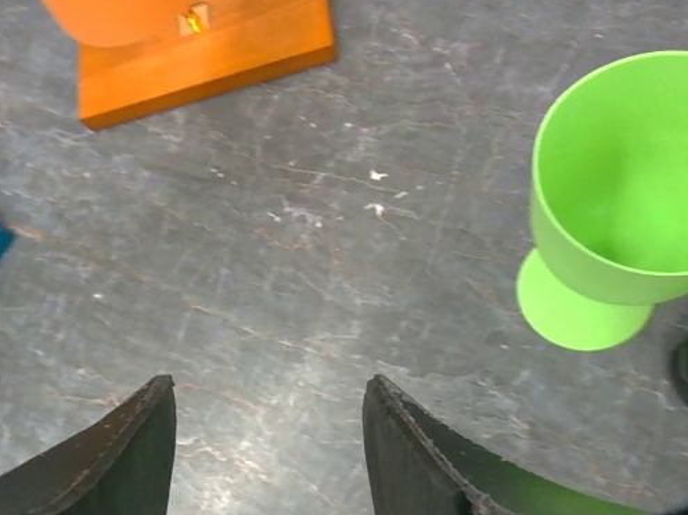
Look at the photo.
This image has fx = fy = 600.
Work out how far left or right the green cup is from the claw. right by 6.7 inches
How far ahead of your fingertips is the green cup, counting only the way the gripper faces? 5.1 inches
